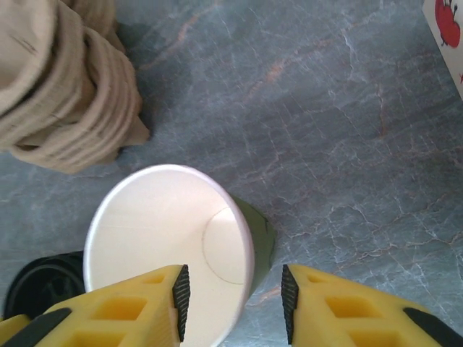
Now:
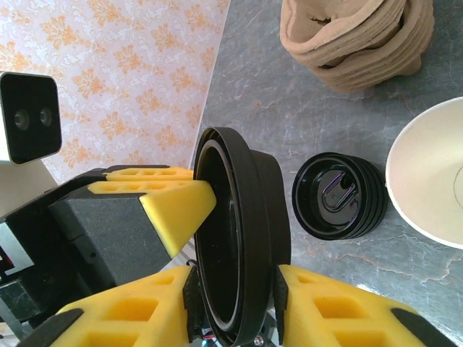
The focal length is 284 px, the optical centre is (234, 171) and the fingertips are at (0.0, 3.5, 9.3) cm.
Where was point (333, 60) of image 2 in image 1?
[23, 140]
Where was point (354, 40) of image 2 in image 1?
[32, 116]
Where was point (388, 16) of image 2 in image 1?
[59, 88]
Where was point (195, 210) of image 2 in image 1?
out of view
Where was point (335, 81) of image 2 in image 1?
[46, 163]
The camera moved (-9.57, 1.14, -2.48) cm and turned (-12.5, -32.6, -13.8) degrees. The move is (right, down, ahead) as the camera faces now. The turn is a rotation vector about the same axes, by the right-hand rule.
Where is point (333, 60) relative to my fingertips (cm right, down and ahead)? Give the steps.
Same point in image 1: (23, 140)
Lens distortion: small
Without the rotation = (23, 140) rotated by (12.5, 32.6, 13.8) degrees = (226, 61)
Disparity in x = 226 - 333 = -107 px
Pixels from centre = 226 - 234 = -8 px
Depth = (focal length * move right - pixels from centre * move ahead) / disparity = (284 * (-9.57) - (-8) * (-2.48)) / (-107) = (-2717.88 - 19.84) / (-107) = -2737.72 / (-107) = 25.6 cm
Right of the camera = (x - centre x) * depth / focal length = (333 - 234) * 25.6 / 284 = 8.9 cm
Down from the camera = (y - centre y) * depth / focal length = (60 - 171) * 25.6 / 284 = -10.0 cm
From the fingertips = (right, down, depth) - fingertips = (8.9, -10.0, 25.6) - (0.0, 3.5, 9.3) = (8.9, -13.5, 16.3) cm
Between the fingers? no
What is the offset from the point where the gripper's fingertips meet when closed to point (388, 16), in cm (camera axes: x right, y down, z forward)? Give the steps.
Same point in image 1: (59, 88)
Lens distortion: small
Without the rotation = (59, 88) rotated by (12.5, 32.6, 13.8) degrees = (261, 12)
Disparity in x = 261 - 388 = -127 px
Pixels from centre = 261 - 234 = 27 px
Depth = (focal length * move right - pixels from centre * move ahead) / disparity = (284 * (-9.57) - 27 * (-2.48)) / (-127) = (-2717.88 - (-66.96)) / (-127) = -2650.92 / (-127) = 20.9 cm
Right of the camera: about 11.5 cm
Down from the camera: about -11.5 cm
From the fingertips = (right, down, depth) - fingertips = (11.5, -11.5, 20.9) - (0.0, 3.5, 9.3) = (11.5, -15.0, 11.6) cm
Between the fingers? no
